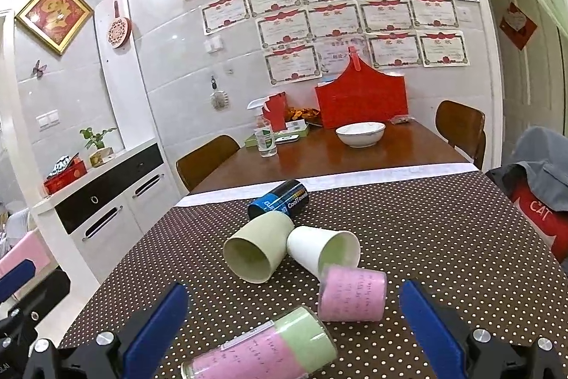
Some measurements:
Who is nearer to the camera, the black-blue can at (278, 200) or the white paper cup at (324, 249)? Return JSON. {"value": "white paper cup"}
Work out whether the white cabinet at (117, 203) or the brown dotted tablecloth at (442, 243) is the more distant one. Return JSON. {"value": "white cabinet"}
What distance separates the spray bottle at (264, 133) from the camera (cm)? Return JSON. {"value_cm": 93}
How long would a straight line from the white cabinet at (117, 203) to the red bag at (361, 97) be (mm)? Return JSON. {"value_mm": 1361}
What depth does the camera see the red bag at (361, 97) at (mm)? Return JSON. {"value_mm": 1079}
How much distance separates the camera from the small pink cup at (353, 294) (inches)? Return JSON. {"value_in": 10}
